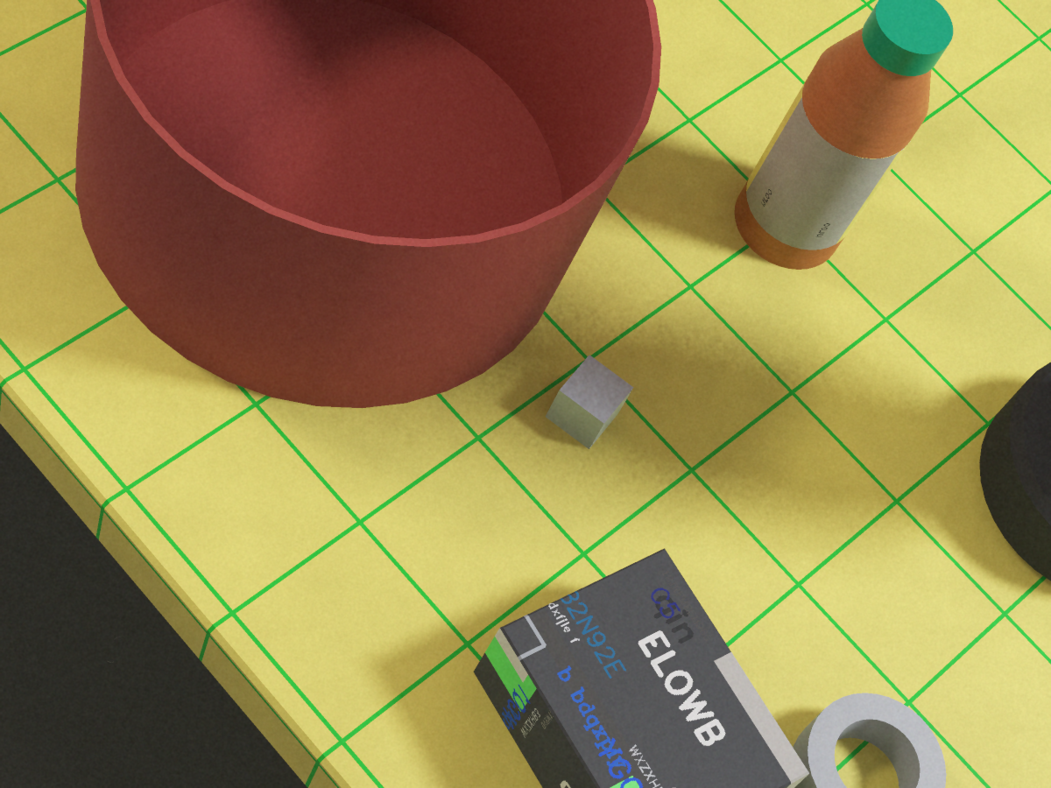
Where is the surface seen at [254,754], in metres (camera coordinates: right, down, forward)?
(-0.198, 0.264, 1.566)

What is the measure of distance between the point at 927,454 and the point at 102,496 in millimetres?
321

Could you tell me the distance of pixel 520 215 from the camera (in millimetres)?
846

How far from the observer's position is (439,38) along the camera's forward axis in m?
0.879

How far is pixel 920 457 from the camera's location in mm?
841

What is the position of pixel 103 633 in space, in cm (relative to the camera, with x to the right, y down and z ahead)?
(-31.2, 17.7, 158.2)

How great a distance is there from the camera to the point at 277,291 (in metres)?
0.721

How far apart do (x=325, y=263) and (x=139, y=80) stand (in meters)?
0.176

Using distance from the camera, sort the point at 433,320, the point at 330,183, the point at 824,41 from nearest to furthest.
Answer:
the point at 433,320 < the point at 330,183 < the point at 824,41

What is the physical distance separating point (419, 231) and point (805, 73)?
0.203 metres

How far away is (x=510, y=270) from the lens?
2.395 ft

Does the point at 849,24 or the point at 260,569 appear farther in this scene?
the point at 849,24

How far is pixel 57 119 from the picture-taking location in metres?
0.819

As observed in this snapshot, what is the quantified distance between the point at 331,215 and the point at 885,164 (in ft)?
0.698

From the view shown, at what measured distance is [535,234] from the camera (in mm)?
714

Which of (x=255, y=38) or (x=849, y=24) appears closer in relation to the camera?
(x=255, y=38)

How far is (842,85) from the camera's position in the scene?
789 mm

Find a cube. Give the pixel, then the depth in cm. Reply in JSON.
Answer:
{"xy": [588, 402], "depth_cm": 79.1}
